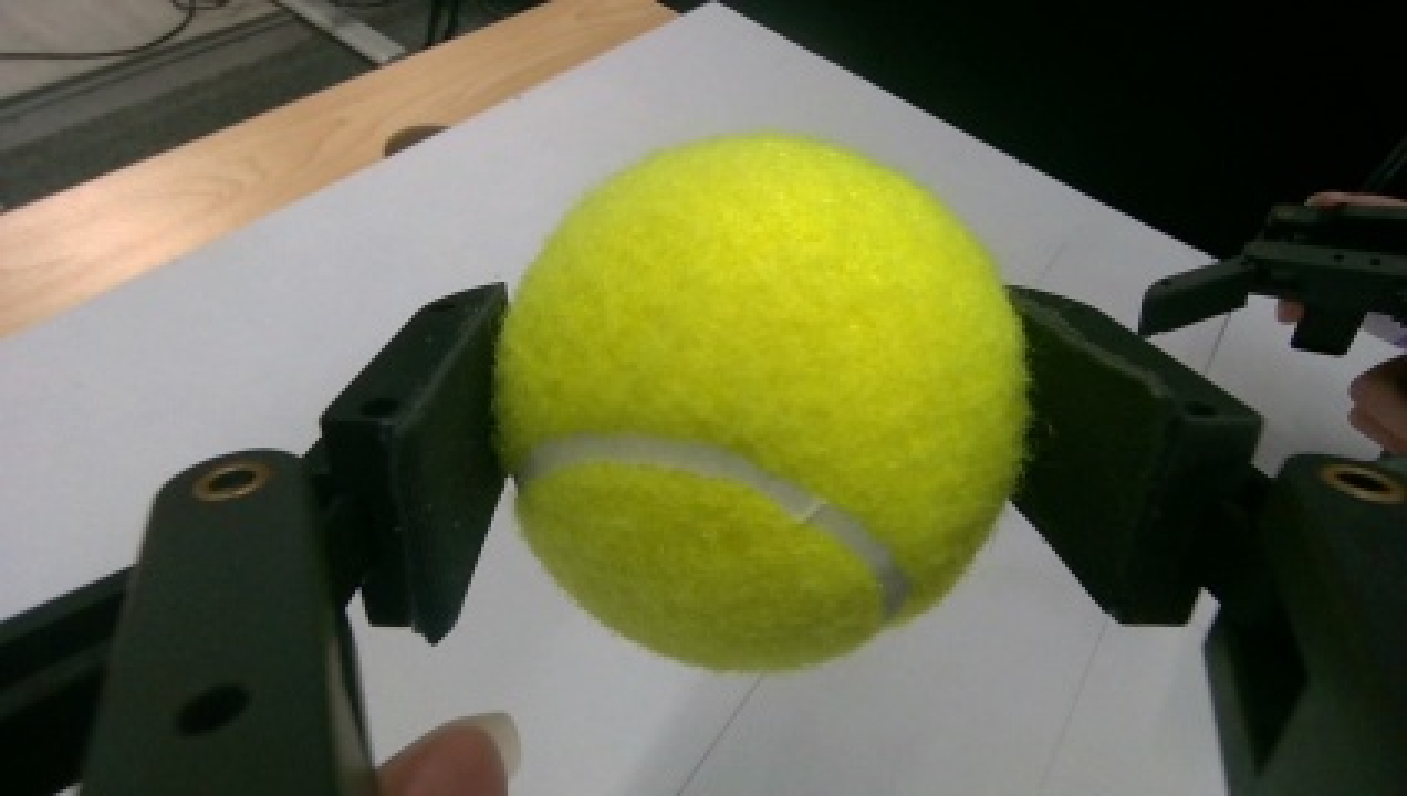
* **grip width for the yellow-green tennis ball (cm):** 5
* **the yellow-green tennis ball depth from viewpoint (cm):** 6
